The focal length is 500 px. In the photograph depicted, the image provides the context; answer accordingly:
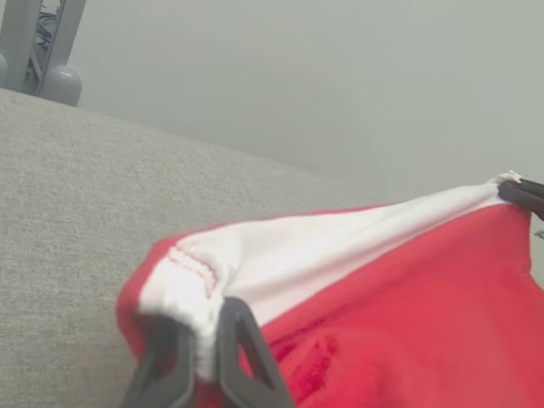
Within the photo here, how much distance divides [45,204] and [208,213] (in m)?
0.088

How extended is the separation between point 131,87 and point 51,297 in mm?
473

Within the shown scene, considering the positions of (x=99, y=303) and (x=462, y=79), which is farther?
(x=462, y=79)

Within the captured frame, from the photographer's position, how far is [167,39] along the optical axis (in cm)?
57.6

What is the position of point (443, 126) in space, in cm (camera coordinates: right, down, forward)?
(25.1, -11.1, 79.9)

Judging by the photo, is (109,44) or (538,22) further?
(538,22)

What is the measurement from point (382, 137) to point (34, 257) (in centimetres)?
65.4

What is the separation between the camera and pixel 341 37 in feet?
2.118

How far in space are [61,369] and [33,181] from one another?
0.100 m

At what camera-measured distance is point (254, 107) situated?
671 millimetres

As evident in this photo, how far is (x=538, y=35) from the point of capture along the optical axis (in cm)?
73.8

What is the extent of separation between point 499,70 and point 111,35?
52.5cm

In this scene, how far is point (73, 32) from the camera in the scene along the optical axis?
53.7 centimetres

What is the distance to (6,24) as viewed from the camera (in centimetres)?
50.5

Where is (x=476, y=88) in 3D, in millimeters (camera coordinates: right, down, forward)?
(285, -159, 769)

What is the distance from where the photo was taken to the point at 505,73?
2.511ft

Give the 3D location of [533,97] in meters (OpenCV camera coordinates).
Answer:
(0.384, -0.155, 0.813)

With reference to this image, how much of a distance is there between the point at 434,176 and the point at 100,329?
775 mm

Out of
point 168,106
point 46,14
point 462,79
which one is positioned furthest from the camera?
point 462,79

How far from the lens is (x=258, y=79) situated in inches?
25.44

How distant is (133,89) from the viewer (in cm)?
60.2

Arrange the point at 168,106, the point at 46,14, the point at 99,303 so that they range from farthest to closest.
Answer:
the point at 168,106, the point at 46,14, the point at 99,303
